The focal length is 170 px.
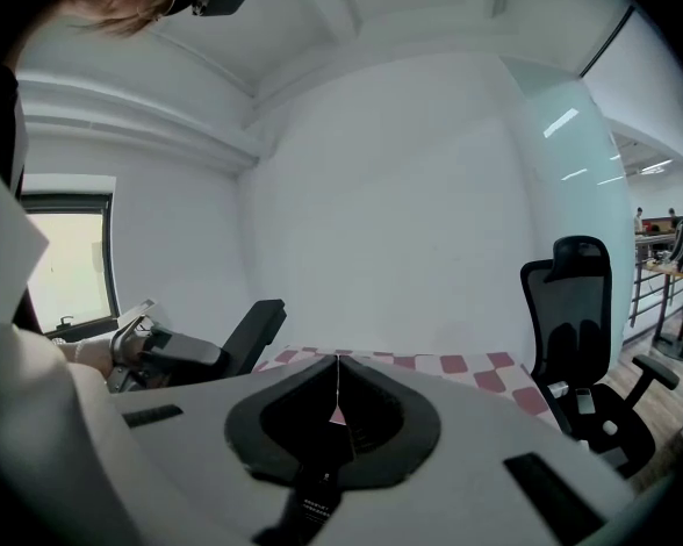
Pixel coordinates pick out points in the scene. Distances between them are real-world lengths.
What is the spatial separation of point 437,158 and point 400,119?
345 millimetres

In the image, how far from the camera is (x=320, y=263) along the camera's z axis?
1190mm

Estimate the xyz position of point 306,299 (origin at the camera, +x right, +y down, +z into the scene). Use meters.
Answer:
(-0.263, 0.196, 1.286)

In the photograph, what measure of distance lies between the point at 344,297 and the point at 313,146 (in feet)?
3.551

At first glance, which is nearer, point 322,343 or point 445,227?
point 445,227

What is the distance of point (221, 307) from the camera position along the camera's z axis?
4.051 feet

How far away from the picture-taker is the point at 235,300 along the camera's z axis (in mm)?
1363

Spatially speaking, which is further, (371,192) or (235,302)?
(235,302)

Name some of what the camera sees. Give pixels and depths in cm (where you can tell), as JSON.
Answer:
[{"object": "checkered cloth", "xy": [474, 371], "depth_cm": 35.9}, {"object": "black office chair", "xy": [580, 342]}]

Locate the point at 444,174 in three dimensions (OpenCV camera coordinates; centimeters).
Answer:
(57.7, -54.5, 82.2)

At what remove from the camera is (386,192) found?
3.139 ft

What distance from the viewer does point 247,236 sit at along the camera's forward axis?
1.409 meters

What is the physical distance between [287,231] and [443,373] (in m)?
1.225

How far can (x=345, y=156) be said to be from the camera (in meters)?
0.997

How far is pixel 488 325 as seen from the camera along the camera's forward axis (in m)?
0.863

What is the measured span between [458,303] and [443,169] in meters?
0.777

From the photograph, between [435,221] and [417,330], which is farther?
[417,330]

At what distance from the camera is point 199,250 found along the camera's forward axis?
108.9 cm
